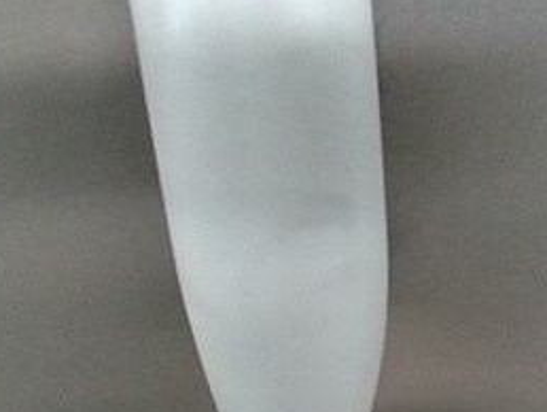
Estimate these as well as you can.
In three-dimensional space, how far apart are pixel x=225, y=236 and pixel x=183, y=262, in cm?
The distance is about 1.4 centimeters.

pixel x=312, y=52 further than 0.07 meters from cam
yes

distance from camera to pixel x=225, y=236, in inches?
Estimated at 6.1 inches.

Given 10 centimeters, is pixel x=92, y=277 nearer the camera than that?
no

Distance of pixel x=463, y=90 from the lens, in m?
It's roughly 0.175 meters from the lens.

